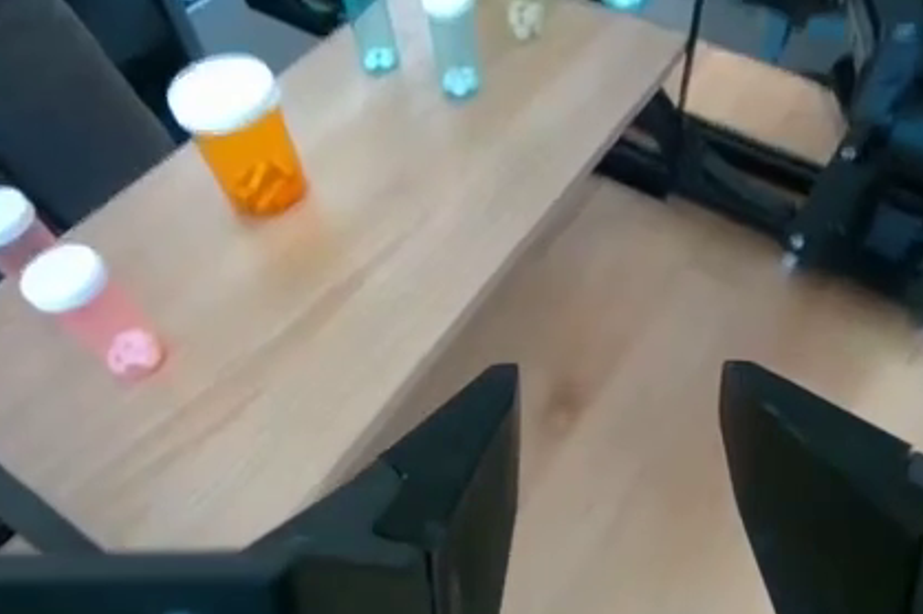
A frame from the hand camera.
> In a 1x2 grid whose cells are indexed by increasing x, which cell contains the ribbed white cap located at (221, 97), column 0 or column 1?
Column 0
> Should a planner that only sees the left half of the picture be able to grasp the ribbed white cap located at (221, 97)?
Yes
